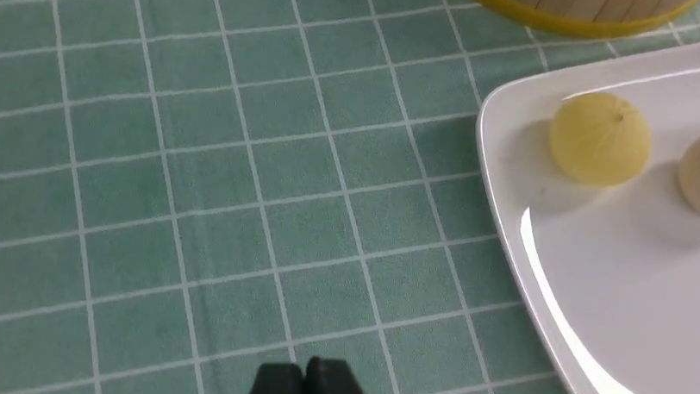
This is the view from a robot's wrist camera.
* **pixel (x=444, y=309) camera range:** 412 mm.
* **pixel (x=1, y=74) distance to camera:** 432 mm.
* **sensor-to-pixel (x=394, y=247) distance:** 423 mm.
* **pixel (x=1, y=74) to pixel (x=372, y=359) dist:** 262 mm.
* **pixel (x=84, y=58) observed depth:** 444 mm.
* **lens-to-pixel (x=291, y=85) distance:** 455 mm.
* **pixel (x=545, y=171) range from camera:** 445 mm.
